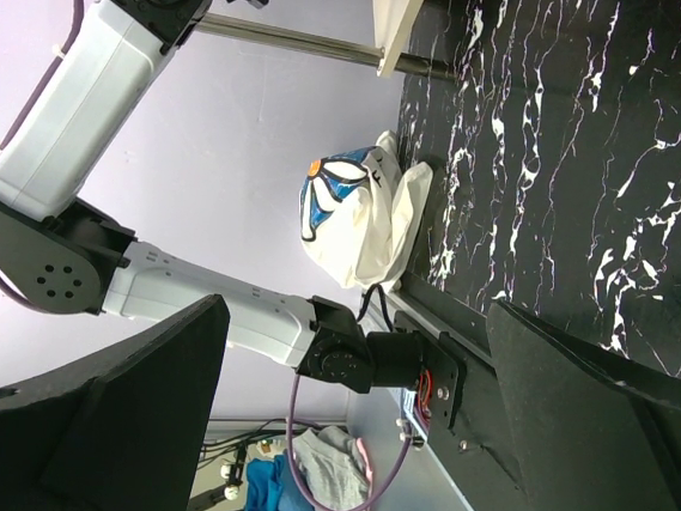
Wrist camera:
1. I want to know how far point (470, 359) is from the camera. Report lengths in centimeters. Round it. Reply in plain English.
Roughly 44 cm from the viewpoint.
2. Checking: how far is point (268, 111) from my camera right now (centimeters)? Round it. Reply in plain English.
Depth: 74 cm.
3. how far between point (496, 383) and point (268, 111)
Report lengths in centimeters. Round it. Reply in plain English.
Best guess: 54 cm.
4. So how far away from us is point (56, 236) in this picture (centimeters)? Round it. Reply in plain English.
Estimated at 38 cm.
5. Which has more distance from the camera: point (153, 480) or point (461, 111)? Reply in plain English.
Point (461, 111), it's more distant.
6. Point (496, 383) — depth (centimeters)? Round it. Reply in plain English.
Maybe 40 cm.
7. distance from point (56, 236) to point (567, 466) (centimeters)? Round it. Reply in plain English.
About 40 cm, straight-line.
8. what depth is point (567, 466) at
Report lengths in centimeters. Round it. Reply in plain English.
9 cm.
